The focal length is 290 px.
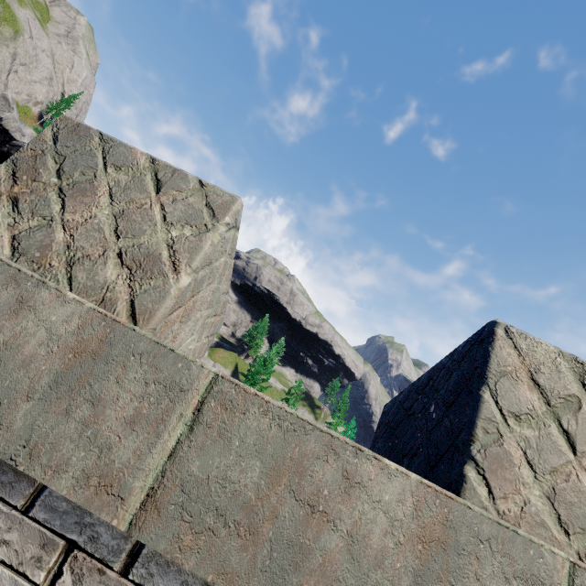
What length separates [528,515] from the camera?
4.36 ft

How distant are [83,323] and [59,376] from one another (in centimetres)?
19

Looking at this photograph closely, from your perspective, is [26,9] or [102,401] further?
[26,9]

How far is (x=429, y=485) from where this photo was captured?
3.34 feet

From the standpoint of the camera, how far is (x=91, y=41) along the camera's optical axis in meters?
71.0

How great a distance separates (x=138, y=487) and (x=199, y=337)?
1.35 metres

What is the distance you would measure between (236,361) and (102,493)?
2637 inches

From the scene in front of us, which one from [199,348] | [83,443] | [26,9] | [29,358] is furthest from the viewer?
[26,9]

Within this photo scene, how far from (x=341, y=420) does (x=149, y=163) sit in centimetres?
6567

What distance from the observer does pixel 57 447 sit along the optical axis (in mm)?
944

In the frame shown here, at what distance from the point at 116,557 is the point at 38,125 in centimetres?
7229

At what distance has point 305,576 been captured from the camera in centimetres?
89

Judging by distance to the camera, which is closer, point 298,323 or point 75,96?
point 75,96

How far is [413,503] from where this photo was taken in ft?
3.24

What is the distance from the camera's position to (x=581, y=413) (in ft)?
5.00

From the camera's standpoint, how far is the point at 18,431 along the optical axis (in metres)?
0.95

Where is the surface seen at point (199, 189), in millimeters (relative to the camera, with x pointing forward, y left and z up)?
(1795, 575, 637)

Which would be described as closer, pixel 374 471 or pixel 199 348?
pixel 374 471

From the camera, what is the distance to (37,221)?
1.61 meters

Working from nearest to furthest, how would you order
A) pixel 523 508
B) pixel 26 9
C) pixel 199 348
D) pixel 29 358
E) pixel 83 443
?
pixel 83 443 < pixel 29 358 < pixel 523 508 < pixel 199 348 < pixel 26 9

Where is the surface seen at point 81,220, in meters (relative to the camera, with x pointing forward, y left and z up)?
(1.64, 1.19, 0.41)

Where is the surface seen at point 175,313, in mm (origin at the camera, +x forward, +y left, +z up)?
(1635, 656, -115)

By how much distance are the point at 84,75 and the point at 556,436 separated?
294 feet
